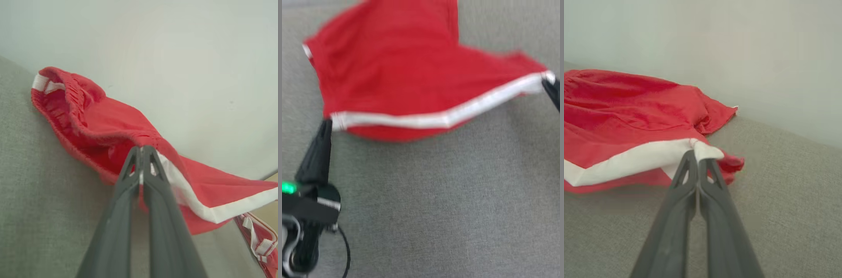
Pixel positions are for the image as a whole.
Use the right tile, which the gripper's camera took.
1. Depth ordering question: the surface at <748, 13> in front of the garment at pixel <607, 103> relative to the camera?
No.
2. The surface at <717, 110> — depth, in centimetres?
About 38.0 centimetres.
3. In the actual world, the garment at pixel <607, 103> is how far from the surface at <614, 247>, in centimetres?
About 23.3 centimetres.
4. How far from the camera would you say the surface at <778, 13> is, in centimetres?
About 40.0 centimetres.
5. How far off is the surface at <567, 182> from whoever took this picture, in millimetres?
About 186 millimetres.
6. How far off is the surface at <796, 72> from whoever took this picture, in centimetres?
About 44.1 centimetres.
